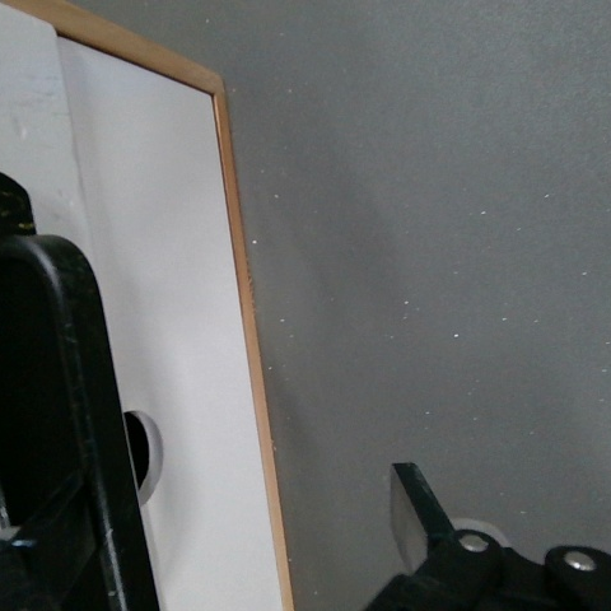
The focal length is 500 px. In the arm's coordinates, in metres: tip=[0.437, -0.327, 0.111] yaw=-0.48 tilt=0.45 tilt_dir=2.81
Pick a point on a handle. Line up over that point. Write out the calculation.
Handle: pixel (35, 407)
Going straight down, the gripper lands at: (357, 391)
Error right in the image ≈ -0.048 m
Error up in the image ≈ 0.038 m, ignoring height (the point only appears below the landing spot because of the viewpoint)
Image right, in the arm's axes = (cos(yaw), sin(yaw)) = (cos(-0.48), sin(-0.48)) = (0.887, -0.462)
Image up, in the arm's axes = (-sin(yaw), cos(yaw)) = (0.462, 0.887)
Move = error right · image right + error up · image up = -0.048 · (0.887, -0.462) + 0.038 · (0.462, 0.887) = (-0.025, 0.056) m
Goal = tip + move = (0.437, -0.327) + (-0.025, 0.056) = (0.412, -0.271) m
Distance to move = √((-0.025)² + 0.056²) = 0.061 m
Lined up to begin with (within 0.02 m)? 0.061 ≥ 0.02, so no
